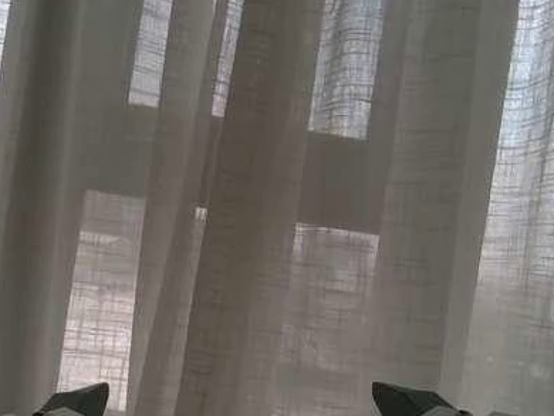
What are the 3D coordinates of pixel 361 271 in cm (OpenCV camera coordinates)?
(9.0, 7.0, 61.7)

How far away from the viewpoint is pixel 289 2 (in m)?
0.64

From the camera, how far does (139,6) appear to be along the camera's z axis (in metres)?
0.66

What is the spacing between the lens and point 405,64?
0.64 meters

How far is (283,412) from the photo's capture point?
0.59 meters

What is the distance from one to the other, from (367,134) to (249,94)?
134 mm

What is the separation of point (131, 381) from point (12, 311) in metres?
0.15

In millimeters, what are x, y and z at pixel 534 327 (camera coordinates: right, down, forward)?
(283, 133, 643)

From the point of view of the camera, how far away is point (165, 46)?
65.6 centimetres

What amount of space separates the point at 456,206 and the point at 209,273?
272 millimetres

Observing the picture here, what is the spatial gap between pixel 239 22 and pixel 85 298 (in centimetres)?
35.1

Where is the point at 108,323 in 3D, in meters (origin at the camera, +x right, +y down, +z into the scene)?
(-0.196, 0.134, 0.629)

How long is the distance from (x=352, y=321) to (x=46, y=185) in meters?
0.36

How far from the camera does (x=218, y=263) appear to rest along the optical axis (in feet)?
1.93

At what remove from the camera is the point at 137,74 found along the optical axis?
652 mm

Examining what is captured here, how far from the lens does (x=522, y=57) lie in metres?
0.69

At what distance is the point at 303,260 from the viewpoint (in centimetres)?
61.5

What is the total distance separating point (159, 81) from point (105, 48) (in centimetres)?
7.3
